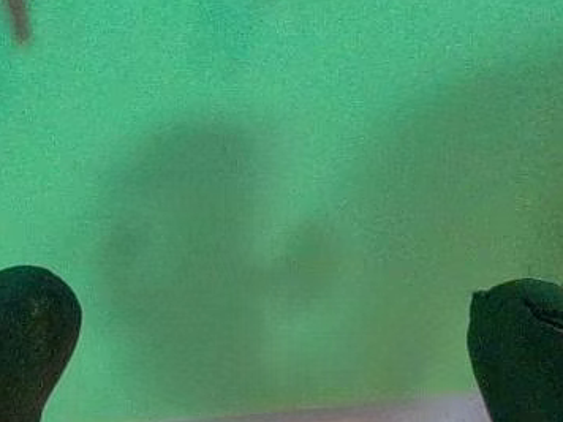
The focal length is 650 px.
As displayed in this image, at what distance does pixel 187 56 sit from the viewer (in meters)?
0.233

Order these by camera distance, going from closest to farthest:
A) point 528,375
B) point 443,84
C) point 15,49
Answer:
point 528,375, point 15,49, point 443,84

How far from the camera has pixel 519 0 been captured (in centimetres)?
24.5

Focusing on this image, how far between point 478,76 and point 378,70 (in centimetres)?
4.0

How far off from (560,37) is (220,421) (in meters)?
0.240

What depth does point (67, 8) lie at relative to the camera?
21.7 cm

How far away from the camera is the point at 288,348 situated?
31.8 cm

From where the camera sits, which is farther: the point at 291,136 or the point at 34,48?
the point at 291,136

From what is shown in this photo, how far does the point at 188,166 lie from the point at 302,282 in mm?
79

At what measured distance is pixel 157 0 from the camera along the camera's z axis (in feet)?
0.727

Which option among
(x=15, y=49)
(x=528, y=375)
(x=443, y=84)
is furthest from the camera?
(x=443, y=84)

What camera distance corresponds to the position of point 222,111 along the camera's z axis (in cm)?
24.6

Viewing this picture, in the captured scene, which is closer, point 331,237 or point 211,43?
point 211,43

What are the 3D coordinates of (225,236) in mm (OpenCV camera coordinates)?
(-24, 11, 276)

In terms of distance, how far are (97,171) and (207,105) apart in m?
0.051

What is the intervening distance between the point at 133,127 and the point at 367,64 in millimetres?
90

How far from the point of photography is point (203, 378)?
32.0 cm

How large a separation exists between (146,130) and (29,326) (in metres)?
0.172

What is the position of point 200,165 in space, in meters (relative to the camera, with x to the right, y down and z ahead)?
(-0.033, -0.018, 0.256)

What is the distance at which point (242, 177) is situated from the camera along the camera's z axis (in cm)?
26.2

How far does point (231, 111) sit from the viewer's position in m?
0.247

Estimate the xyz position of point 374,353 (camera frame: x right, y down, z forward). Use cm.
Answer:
(4.7, 7.2, 32.9)
